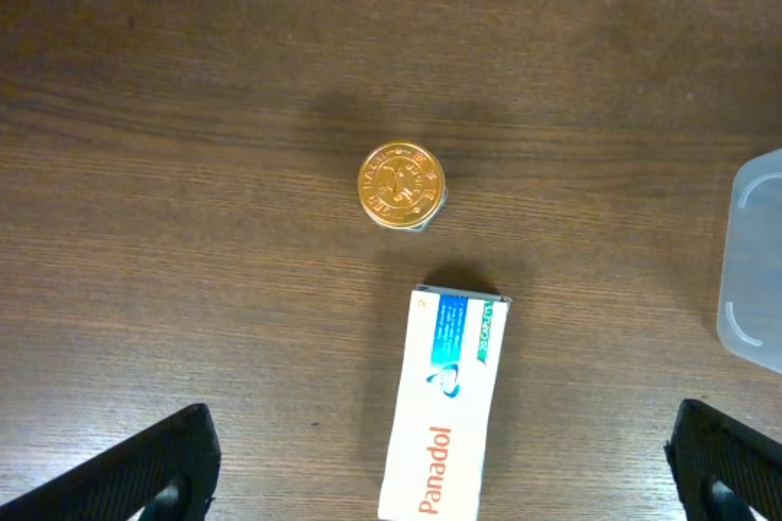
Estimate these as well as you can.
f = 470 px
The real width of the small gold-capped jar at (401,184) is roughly 4.0 cm.
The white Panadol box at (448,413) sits 23.1 cm from the camera.
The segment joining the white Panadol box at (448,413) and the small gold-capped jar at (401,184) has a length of 11.3 cm.
